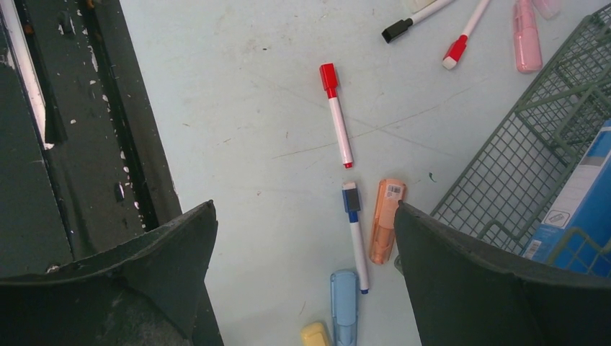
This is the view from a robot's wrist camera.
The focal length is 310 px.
Vertical direction of the orange highlighter seen at (391,189) from the blue highlighter seen at (344,279) in the frame: up
the on-screen vertical direction for getting the yellow highlighter seen at (313,331) to the orange highlighter seen at (391,189) is up
From the camera's view, the blue highlighter seen at (344,279) is located, with respect to the hand, on the right.
On the horizontal axis of the image, the orange highlighter seen at (391,189) is positioned relative to the gripper on the right.
